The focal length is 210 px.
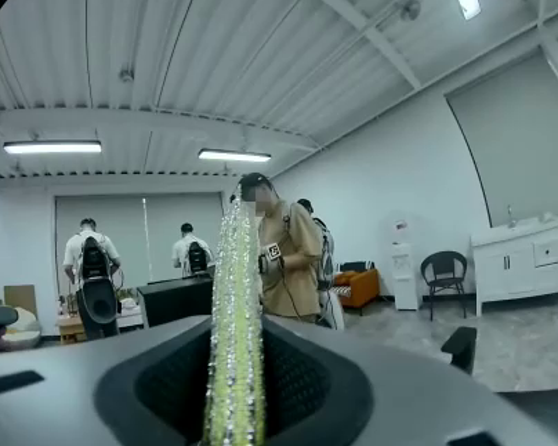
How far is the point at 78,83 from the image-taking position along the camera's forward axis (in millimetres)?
1156

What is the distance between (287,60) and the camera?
180.1cm

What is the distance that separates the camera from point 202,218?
4.478 m

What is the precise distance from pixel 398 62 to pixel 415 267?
251.2cm

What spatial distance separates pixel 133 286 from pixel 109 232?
1.173m

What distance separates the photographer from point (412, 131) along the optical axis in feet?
8.685

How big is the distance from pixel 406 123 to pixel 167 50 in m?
3.116

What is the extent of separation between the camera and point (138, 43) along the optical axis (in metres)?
1.104

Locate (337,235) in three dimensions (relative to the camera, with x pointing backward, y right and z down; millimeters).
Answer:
(-3786, 1065, 226)

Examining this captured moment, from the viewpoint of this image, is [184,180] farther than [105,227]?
Yes

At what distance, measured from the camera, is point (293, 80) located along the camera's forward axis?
7.010 feet

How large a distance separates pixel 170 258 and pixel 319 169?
3.520 meters

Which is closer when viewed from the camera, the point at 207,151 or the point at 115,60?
the point at 115,60

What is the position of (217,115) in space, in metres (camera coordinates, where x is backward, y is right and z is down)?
(-2.426, -0.767, -1.419)

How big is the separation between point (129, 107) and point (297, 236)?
7.700 feet

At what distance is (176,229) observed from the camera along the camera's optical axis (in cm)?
406.1

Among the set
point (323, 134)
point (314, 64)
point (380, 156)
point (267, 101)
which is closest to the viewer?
point (314, 64)

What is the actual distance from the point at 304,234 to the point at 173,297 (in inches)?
28.27

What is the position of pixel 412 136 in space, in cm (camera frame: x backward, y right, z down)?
(-266.3, 193.3, -119.3)

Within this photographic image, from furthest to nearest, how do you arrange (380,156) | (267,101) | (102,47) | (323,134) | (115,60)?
(323,134)
(380,156)
(267,101)
(115,60)
(102,47)

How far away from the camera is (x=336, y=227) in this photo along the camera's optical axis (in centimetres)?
379.4

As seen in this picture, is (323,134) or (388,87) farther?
(323,134)

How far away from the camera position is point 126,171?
323.5 centimetres
